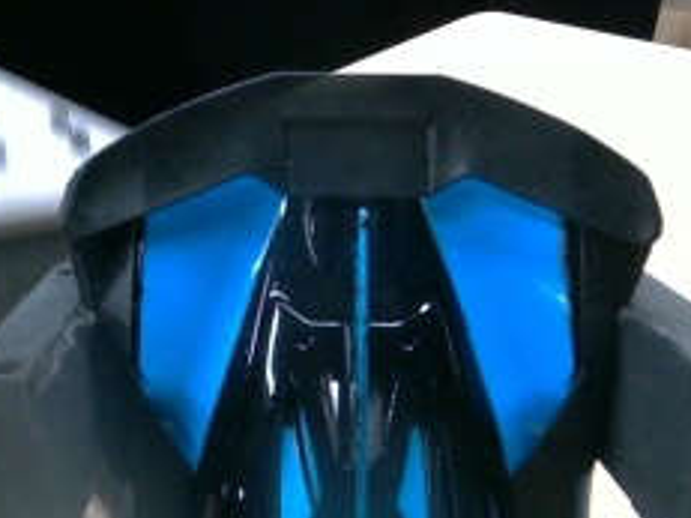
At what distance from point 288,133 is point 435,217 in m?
0.018

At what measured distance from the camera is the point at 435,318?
2.96 inches

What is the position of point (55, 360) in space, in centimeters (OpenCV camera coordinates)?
(-3.0, 1.1, 6.6)

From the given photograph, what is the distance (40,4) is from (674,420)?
89.4 centimetres

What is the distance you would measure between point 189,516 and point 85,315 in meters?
0.027

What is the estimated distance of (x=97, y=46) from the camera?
33.52 inches

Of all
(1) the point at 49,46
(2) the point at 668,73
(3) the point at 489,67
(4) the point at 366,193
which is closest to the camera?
(4) the point at 366,193

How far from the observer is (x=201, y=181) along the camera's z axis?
0.229ft

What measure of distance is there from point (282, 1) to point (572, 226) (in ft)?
3.400

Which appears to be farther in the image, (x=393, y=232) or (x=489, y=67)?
(x=489, y=67)

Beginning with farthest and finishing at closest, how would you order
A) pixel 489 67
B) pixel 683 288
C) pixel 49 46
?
pixel 49 46, pixel 489 67, pixel 683 288

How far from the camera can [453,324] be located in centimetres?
7.5

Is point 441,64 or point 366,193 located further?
point 441,64

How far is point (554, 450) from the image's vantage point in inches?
3.05

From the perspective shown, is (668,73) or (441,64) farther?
(441,64)

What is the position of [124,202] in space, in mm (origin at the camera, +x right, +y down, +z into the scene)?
(-25, -6, 70)

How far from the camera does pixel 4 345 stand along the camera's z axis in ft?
0.216

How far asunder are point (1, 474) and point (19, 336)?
14 mm

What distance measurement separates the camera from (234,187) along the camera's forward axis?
71 mm

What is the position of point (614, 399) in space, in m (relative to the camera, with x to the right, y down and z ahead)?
(0.032, 0.017, 0.082)

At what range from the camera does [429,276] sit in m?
0.074

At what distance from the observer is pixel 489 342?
0.246ft
